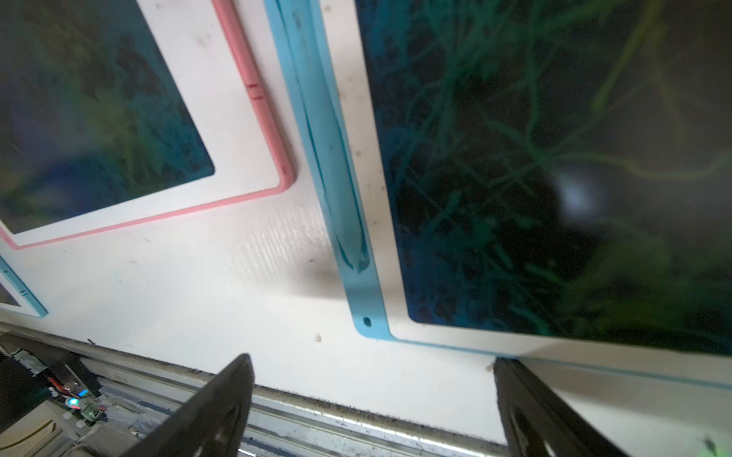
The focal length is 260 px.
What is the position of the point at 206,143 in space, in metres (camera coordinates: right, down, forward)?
(-0.059, -0.028, 0.093)

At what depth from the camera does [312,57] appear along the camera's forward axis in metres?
0.070

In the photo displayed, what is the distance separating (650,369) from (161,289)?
0.720ft

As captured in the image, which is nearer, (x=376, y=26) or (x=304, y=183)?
(x=376, y=26)

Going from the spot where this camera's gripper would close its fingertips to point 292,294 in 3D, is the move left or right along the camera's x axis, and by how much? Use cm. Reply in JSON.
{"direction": "left", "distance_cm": 3.5}

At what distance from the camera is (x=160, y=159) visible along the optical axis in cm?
10.2

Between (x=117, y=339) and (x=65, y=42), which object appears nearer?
(x=65, y=42)

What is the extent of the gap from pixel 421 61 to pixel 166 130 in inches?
3.72

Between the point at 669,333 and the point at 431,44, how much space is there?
9.9cm

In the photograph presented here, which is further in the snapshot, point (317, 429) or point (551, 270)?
point (317, 429)

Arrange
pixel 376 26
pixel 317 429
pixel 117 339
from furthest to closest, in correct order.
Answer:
pixel 117 339, pixel 317 429, pixel 376 26

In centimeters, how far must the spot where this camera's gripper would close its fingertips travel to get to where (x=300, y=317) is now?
4.2

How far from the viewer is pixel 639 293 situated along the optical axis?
7.0 cm

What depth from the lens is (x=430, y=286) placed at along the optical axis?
0.090m

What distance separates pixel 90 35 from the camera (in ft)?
0.287

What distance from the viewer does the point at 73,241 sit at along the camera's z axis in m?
0.156

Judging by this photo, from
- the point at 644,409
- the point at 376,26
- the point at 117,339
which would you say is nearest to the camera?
the point at 376,26

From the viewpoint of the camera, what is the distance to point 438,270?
0.282 ft

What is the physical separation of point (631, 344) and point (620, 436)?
0.134 feet

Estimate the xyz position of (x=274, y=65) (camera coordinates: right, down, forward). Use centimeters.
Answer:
(-2.7, -4.3, 7.4)

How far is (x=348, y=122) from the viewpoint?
0.075m

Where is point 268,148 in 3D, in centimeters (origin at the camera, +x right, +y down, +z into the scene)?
(-3.4, -2.4, 8.6)

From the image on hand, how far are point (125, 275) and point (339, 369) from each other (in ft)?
0.463

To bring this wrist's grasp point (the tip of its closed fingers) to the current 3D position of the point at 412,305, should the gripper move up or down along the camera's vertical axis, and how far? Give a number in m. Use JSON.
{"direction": "up", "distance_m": 0.023}

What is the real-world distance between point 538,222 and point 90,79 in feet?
0.526

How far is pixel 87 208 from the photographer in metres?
0.133

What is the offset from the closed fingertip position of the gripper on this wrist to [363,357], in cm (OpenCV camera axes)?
(-0.3, 0.6, 2.3)
